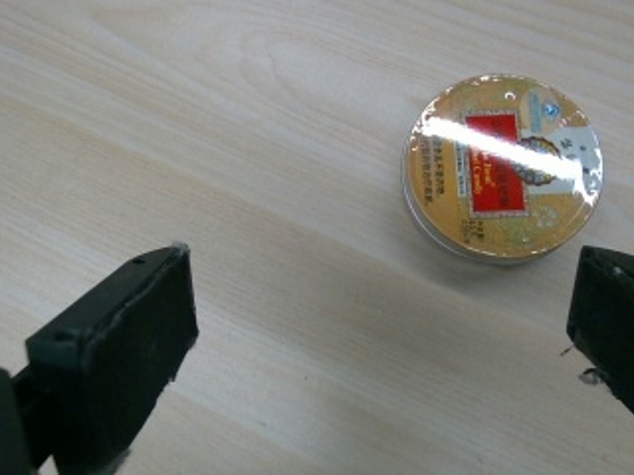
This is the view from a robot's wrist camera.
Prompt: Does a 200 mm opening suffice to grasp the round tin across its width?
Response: yes

